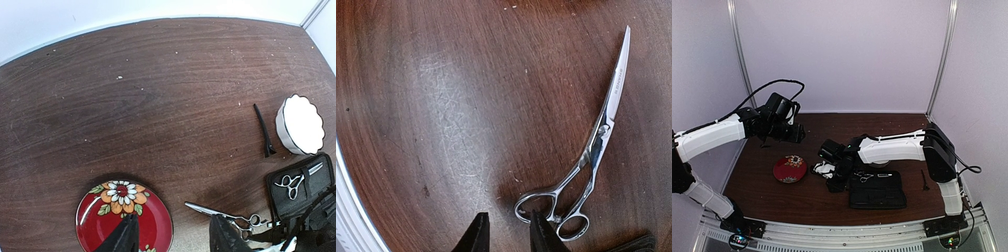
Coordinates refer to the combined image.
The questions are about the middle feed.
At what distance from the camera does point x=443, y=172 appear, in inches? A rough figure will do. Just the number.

4

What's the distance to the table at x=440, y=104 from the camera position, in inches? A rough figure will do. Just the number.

4

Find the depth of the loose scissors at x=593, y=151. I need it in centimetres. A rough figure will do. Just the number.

10

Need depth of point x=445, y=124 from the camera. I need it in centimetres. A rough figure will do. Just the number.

11

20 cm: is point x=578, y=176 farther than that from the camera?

No.

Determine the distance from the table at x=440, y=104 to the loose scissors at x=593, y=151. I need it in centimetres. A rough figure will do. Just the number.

10

